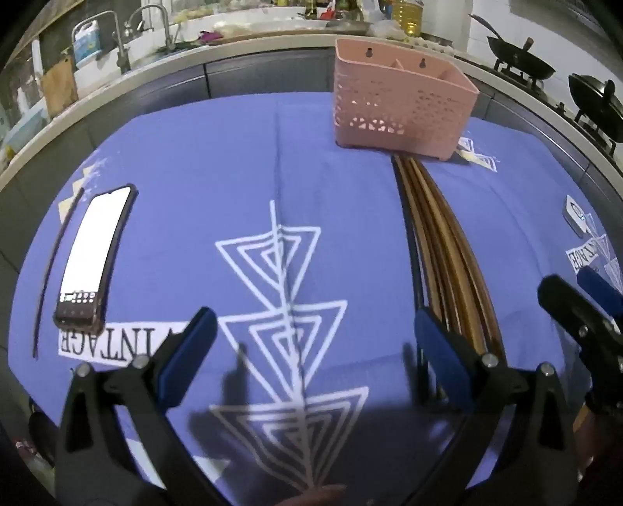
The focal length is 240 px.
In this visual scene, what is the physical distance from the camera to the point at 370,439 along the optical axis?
10.7 centimetres

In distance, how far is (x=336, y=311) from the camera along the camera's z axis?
0.152m

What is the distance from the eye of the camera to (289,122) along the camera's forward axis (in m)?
0.297

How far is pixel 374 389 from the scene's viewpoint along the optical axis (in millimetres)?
125

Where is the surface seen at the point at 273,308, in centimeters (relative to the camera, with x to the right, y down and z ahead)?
(-2.7, 4.0, 15.1)

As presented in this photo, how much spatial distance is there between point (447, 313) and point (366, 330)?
2.45 inches

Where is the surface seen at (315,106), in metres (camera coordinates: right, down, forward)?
(0.000, -0.223, 0.337)

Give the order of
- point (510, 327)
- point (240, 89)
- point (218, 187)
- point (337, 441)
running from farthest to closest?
point (240, 89), point (218, 187), point (510, 327), point (337, 441)

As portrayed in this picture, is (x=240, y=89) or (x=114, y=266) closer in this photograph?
(x=114, y=266)

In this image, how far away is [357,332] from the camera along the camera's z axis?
14.5 centimetres

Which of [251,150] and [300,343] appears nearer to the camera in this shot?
[300,343]

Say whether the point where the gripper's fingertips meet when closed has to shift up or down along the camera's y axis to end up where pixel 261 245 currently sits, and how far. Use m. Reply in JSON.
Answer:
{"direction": "up", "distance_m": 0.036}

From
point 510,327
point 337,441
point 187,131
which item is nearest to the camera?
point 337,441

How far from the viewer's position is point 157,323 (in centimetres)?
13.9

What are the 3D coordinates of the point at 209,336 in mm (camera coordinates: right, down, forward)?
(-50, 42, 100)

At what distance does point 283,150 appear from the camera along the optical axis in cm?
25.2

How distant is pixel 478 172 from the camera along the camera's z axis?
256 millimetres

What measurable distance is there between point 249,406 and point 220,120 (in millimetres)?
364

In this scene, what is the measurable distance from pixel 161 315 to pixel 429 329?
169 mm

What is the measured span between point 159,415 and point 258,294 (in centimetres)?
11.4

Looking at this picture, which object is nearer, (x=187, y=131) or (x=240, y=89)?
(x=187, y=131)

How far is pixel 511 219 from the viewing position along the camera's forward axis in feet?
0.684

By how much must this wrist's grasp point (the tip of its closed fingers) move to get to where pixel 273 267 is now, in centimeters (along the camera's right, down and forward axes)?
(-2.9, -2.0, 3.7)

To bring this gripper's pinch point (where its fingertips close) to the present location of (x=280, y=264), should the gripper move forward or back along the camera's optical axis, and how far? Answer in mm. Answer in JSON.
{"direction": "forward", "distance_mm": 38}

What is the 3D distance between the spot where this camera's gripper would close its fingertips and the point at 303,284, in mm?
34

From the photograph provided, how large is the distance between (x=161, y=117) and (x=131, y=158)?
0.166 metres

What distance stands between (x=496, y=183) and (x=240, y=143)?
1.102 feet
